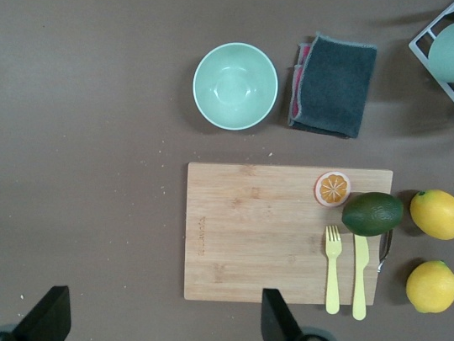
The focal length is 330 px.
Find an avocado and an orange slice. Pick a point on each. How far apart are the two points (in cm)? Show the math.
Avocado: at (372, 213), depth ≈ 46.8 cm
Orange slice: at (333, 186), depth ≈ 51.6 cm
Offset across the image ≈ 5.2 cm
Depth offset = 51.6 − 46.8 = 4.8 cm
Distance = √(offset across the image² + depth offset²) = √(5.2² + 4.8²) = 7.1 cm
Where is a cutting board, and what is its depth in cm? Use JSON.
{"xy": [256, 220], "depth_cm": 53.4}
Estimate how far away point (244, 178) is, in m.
0.523
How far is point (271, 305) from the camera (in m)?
0.130
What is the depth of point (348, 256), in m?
0.540
